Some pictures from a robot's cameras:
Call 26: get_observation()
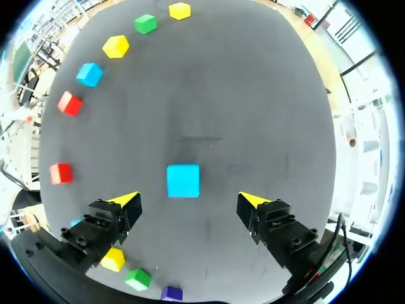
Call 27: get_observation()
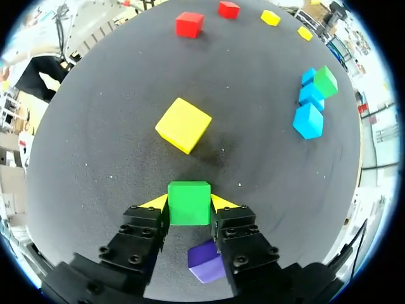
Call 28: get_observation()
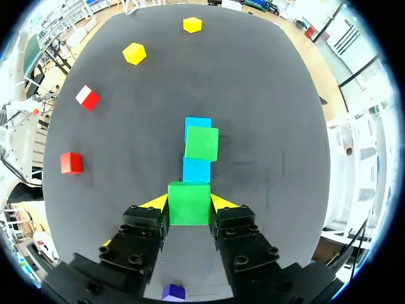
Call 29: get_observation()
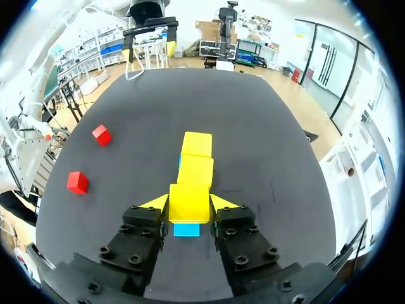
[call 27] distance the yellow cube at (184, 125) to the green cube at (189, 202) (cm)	5.3
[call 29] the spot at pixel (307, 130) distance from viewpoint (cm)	143.9
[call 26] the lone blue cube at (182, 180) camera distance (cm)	12.4
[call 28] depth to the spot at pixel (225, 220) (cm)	6.4
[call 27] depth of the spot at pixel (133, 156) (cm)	11.7
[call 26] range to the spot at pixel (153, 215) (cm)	14.8
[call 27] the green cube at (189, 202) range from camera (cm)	8.6
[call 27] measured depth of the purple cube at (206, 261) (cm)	7.9
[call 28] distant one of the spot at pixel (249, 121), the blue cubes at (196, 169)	spot at pixel (249, 121)
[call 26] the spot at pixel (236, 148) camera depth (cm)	15.8
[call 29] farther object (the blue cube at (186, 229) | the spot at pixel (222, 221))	blue cube at (186, 229)
